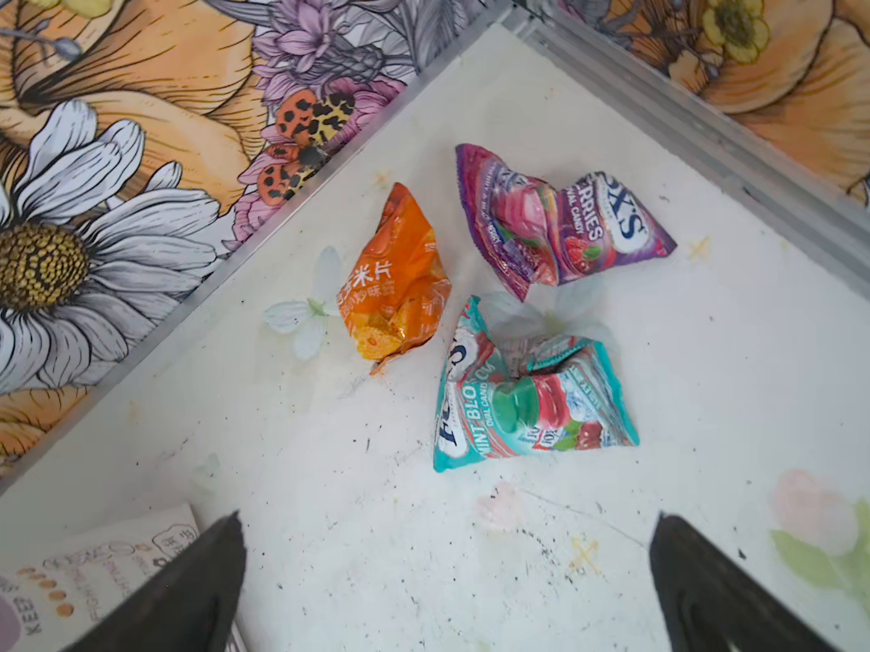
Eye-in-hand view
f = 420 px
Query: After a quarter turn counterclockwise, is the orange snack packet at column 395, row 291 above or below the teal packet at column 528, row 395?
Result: below
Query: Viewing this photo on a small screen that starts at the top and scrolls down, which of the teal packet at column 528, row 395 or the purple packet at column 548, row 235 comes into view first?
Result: the purple packet
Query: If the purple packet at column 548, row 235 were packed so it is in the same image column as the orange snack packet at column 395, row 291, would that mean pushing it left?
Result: yes
